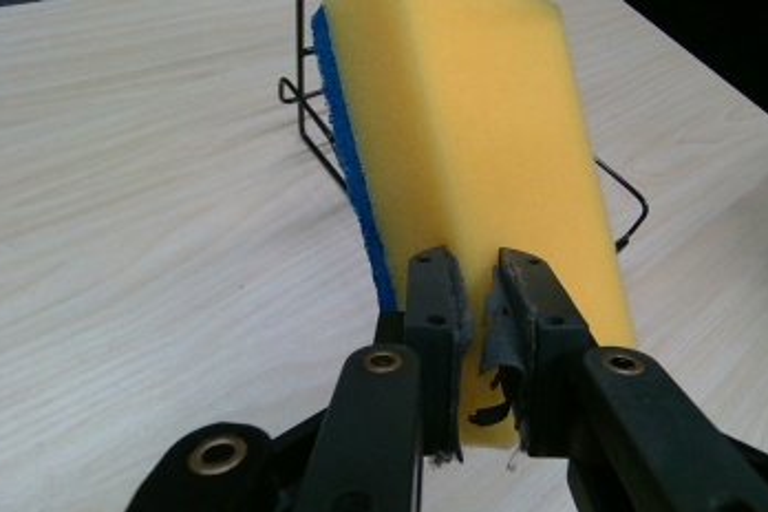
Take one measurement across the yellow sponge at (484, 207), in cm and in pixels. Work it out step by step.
Real span ~ 6.0 cm
Edge pixels: (381, 232), (600, 180)
Apparent span = sqrt((600 - 381)**2 + (232 - 180)**2) = 225 px
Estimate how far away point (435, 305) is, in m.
0.08
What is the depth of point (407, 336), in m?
0.08
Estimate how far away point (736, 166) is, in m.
0.43
